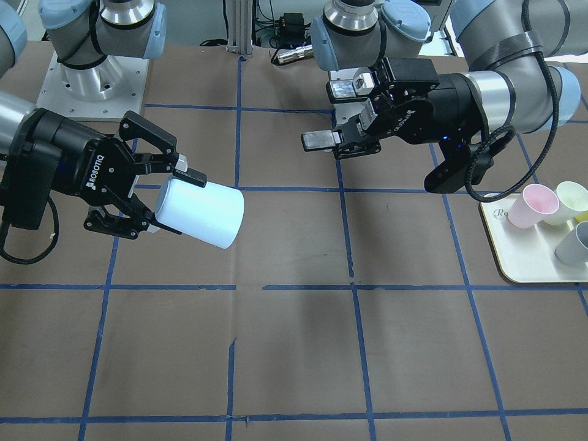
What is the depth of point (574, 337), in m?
0.831
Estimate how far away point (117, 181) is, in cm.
45.8
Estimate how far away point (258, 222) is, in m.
0.929
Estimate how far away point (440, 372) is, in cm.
78.7
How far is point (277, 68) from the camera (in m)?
1.155
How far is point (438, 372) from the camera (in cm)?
78.8
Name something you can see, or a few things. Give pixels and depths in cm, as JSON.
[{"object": "aluminium frame post", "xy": [240, 12], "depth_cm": 109.4}, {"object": "pink plastic cup", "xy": [536, 201], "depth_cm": 93.0}, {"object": "pale green plastic cup", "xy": [572, 199], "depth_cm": 93.2}, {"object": "cream plastic tray", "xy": [519, 255], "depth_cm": 91.2}, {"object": "grey plastic cup", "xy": [587, 239], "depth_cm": 88.7}]
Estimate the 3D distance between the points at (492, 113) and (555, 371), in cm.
59.5
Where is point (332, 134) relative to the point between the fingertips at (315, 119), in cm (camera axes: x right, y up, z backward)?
2.6, -0.4, -5.2
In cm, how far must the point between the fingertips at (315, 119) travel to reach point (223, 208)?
14.0
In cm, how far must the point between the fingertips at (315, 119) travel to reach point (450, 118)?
14.3
